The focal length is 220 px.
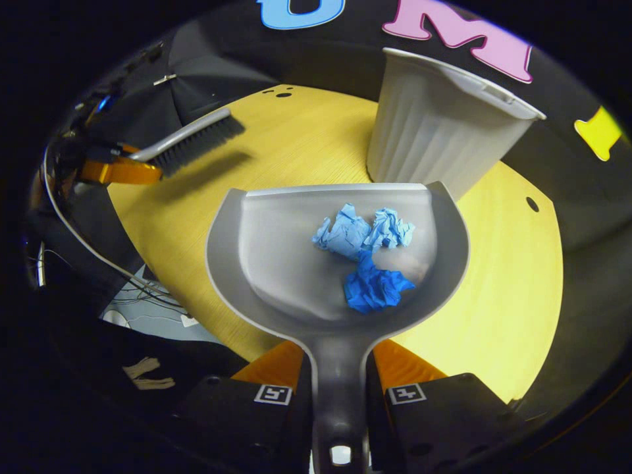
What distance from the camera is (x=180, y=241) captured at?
0.958 feet

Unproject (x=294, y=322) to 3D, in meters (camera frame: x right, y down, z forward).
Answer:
(-0.017, 0.071, 0.143)

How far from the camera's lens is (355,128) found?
17.09 inches

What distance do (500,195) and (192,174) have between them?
665mm

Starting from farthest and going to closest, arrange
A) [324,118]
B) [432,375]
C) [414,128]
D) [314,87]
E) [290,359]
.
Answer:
[314,87]
[324,118]
[414,128]
[290,359]
[432,375]

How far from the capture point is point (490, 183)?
0.336 m

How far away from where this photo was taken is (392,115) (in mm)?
190

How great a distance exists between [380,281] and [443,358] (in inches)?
7.04

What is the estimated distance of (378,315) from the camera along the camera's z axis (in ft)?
0.469

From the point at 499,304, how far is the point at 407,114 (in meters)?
0.322

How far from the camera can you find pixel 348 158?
372 millimetres

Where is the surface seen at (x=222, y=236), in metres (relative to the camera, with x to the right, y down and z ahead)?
(-0.081, -0.001, 0.171)

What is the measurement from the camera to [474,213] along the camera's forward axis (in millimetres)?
295

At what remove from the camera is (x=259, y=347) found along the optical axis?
21.4cm

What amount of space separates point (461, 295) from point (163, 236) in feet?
1.578

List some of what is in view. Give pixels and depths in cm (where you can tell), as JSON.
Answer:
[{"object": "broom", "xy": [192, 138]}, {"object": "white ribbed garbage bin", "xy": [439, 135], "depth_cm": 15.7}, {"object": "grey dustpan", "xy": [281, 263], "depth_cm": 17.8}, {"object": "yellow round table", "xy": [505, 289], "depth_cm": 22.0}]

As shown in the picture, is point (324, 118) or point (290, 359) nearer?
point (290, 359)

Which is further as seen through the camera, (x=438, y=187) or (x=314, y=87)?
(x=314, y=87)
